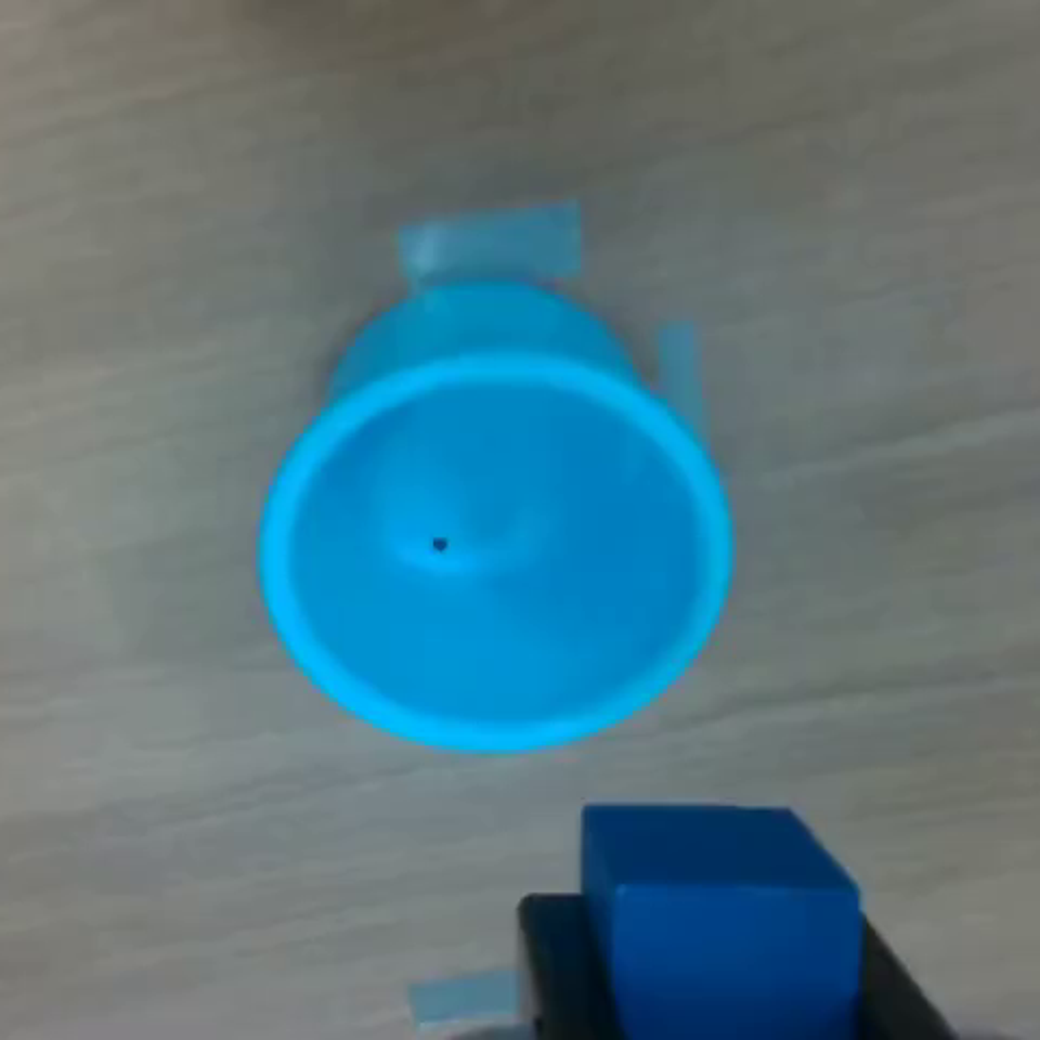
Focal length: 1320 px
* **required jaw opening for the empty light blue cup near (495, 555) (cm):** 10
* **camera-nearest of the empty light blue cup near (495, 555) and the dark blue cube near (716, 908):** dark blue cube
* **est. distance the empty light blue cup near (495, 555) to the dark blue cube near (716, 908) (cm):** 22
